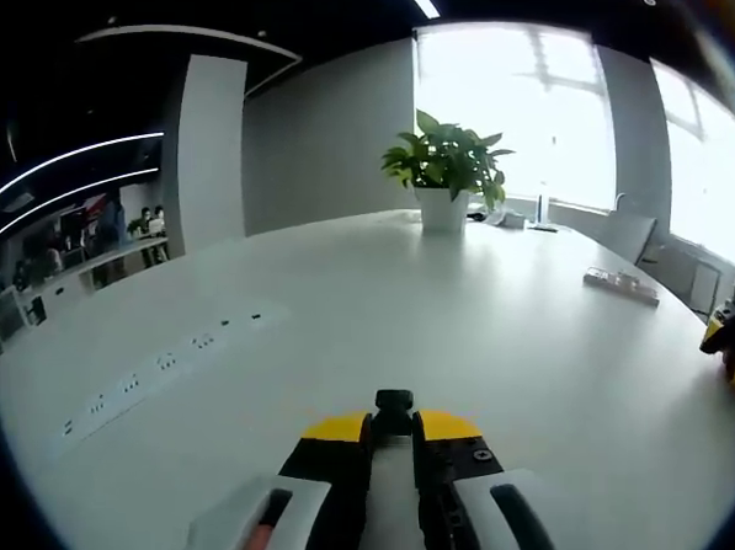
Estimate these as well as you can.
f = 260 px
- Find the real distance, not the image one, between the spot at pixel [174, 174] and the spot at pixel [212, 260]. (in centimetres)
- It's about 192.9 cm.
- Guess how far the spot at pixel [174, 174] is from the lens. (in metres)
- 1.692 m.
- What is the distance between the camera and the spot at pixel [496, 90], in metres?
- It's about 1.516 m away.
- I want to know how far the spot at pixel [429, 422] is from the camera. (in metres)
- Its depth is about 0.090 m.
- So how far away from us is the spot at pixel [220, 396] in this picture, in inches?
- It's roughly 5.7 in from the lens.
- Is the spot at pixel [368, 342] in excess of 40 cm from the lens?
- no
